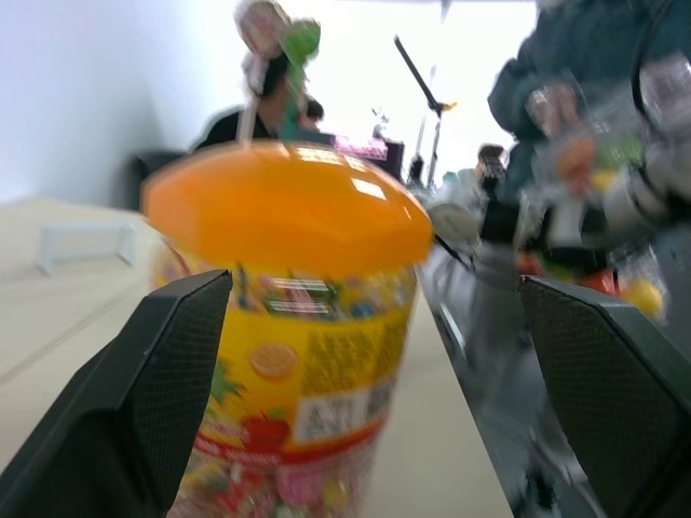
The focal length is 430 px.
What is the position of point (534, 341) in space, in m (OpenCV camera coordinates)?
(0.043, 0.018, 0.095)

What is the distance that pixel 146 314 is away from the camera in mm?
69

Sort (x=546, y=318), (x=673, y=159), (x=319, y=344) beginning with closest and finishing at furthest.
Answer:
(x=546, y=318) < (x=319, y=344) < (x=673, y=159)

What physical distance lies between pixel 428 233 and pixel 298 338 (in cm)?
7.3

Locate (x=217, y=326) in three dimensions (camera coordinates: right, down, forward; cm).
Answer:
(-2.8, 1.4, 9.4)

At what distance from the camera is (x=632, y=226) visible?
1.191 ft

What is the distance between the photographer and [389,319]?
178 mm

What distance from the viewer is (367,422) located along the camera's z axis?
198 millimetres

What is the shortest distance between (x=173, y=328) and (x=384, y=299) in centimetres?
11.3

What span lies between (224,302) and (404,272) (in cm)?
9.5

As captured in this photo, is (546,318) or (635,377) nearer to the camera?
(635,377)

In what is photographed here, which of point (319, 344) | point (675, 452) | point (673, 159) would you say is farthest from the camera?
point (673, 159)

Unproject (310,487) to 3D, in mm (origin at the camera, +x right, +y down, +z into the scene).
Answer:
(-16, 107, 199)

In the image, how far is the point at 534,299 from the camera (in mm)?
96

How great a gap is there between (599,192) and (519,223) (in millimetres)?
77

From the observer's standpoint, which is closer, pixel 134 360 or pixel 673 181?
pixel 134 360

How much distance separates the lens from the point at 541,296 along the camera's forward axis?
0.094 m

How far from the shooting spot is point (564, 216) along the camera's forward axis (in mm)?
401

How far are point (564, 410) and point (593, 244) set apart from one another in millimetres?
359

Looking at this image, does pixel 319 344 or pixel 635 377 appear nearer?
pixel 635 377

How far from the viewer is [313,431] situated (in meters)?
0.182

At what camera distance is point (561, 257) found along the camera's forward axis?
0.400m

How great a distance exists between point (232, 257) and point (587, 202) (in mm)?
357
